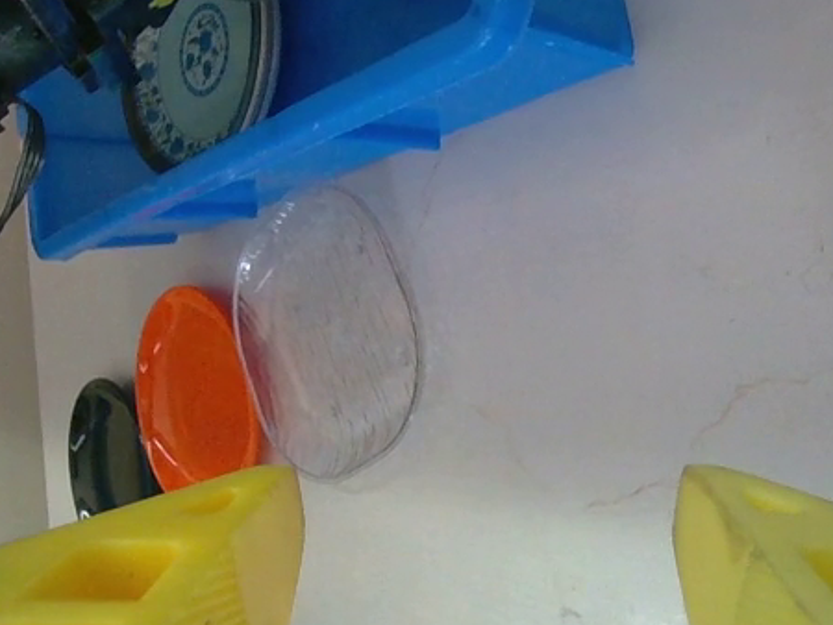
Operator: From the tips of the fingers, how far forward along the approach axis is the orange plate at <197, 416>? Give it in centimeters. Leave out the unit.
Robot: 30.7
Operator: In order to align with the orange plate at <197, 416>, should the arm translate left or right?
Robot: left
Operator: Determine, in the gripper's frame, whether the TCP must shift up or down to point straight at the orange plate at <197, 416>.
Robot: down
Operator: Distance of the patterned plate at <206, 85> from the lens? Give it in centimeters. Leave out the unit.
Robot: 42.7
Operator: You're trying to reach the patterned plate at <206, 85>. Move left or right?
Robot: left
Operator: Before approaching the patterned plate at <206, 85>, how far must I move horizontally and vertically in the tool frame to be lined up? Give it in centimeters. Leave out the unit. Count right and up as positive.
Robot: -16.6, -3.7
